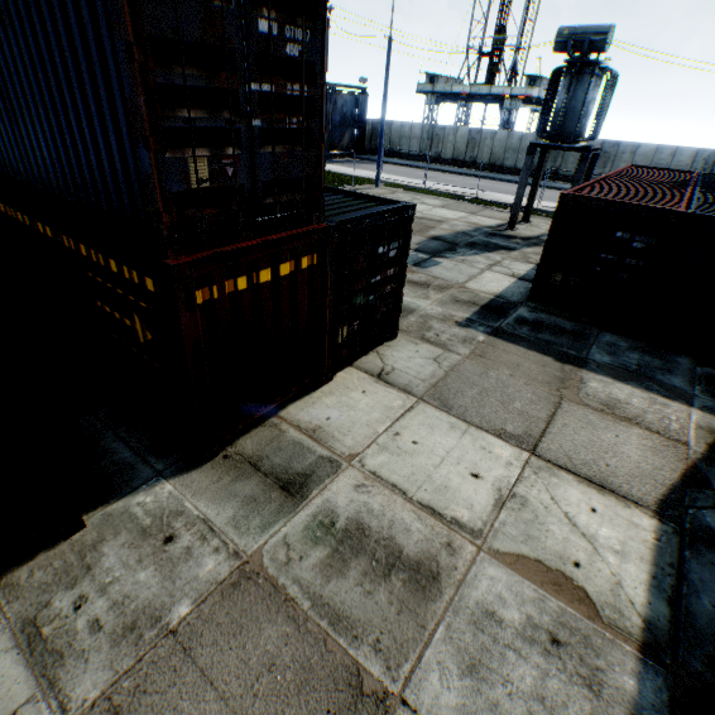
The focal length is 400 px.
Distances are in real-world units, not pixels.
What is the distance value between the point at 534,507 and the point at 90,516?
583cm

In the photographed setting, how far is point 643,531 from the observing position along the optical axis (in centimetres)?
549

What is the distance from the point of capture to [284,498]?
5480 millimetres

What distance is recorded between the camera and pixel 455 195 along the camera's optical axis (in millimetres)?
26482

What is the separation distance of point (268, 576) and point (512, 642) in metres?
2.64

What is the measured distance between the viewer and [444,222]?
63.4ft

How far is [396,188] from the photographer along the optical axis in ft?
87.0

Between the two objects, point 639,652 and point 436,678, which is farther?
point 639,652

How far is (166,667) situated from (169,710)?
35 cm

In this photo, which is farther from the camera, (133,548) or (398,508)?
(398,508)

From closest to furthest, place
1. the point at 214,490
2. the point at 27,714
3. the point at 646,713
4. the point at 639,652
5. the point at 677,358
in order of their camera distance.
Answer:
the point at 27,714, the point at 646,713, the point at 639,652, the point at 214,490, the point at 677,358

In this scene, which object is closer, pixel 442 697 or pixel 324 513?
pixel 442 697

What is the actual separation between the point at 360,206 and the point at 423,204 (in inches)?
651

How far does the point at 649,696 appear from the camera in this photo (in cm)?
394

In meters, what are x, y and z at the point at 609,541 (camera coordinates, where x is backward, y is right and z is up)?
(-5.32, 3.23, -2.35)

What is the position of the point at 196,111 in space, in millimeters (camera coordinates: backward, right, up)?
(-4127, -1687, 2569)

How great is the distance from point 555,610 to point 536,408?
3.71 meters

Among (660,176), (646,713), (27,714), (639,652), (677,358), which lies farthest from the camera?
(660,176)

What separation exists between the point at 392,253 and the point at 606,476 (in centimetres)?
525

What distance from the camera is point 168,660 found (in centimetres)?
385

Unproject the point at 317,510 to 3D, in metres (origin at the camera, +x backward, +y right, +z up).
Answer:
(-5.36, -0.53, -2.02)

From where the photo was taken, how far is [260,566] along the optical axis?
184 inches

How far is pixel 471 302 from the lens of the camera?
453 inches
